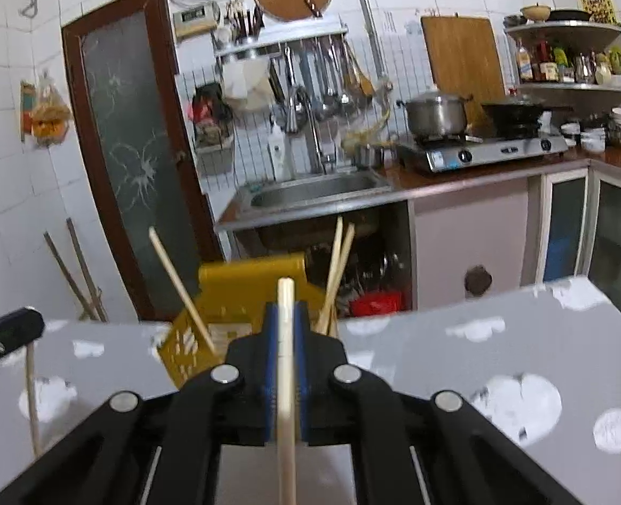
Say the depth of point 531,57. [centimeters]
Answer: 123.5
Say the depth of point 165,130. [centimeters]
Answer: 139.8
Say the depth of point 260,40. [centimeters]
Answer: 118.8
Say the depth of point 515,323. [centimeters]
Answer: 36.1
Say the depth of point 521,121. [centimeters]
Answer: 109.0
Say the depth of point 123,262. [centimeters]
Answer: 166.0
